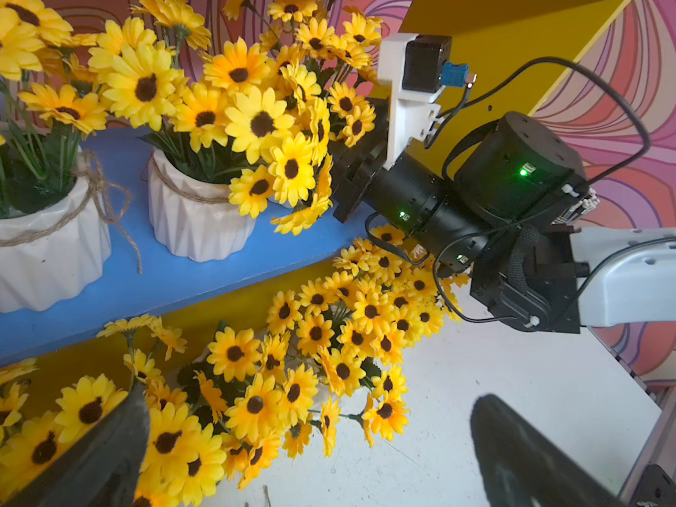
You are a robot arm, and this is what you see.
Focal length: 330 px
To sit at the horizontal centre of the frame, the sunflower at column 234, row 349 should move right.
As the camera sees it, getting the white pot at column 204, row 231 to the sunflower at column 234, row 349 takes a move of 2.5 centimeters right, 8.1 centimeters down and 0.9 centimeters back.
